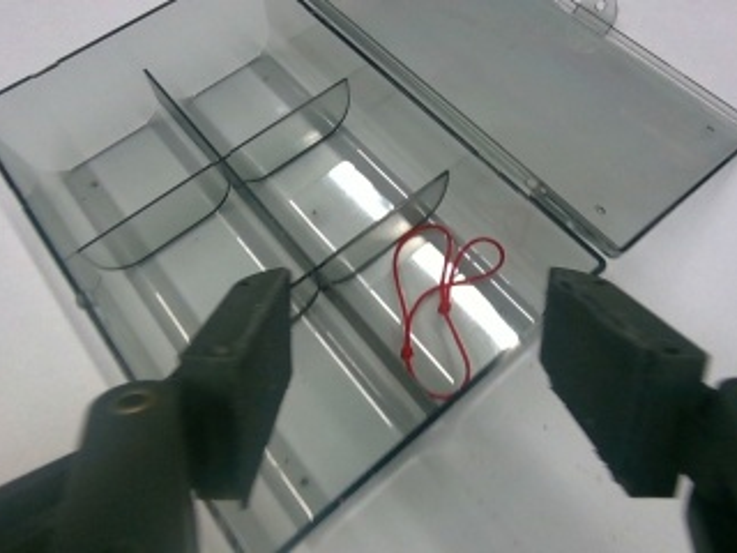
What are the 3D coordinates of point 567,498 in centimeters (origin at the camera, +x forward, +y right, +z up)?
(15.7, 6.3, -7.1)

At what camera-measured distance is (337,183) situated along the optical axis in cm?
20.8

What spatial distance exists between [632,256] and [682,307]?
2.5 cm

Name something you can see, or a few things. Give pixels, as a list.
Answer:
- red looped string (443,307)

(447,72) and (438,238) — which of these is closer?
(438,238)

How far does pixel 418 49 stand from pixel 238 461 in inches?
8.51

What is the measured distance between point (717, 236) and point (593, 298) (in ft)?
0.474

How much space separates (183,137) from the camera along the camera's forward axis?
0.225 meters

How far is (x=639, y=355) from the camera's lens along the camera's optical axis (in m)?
0.070

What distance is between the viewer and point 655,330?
0.243 feet

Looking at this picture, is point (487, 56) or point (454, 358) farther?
point (487, 56)

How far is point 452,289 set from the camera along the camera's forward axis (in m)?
0.188

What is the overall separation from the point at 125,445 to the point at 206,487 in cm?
1.6

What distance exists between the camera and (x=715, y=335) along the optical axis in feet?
0.576

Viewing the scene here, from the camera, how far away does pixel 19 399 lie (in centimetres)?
18.0

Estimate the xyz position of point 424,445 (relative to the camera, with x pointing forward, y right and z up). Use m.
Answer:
(0.166, 0.019, -0.056)

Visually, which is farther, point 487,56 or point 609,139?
point 487,56

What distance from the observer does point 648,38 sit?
0.764 ft
